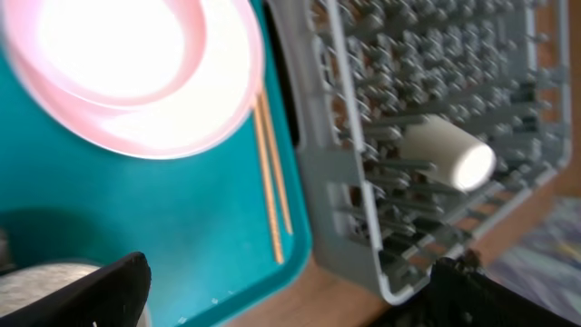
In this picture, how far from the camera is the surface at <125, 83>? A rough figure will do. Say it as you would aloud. twenty-four centimetres
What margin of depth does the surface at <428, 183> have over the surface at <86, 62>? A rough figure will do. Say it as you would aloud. eighteen centimetres
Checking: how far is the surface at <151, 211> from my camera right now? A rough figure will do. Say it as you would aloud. twenty-six centimetres
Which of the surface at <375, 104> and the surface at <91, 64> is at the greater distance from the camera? the surface at <375, 104>
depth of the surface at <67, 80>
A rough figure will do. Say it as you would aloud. twenty-two centimetres
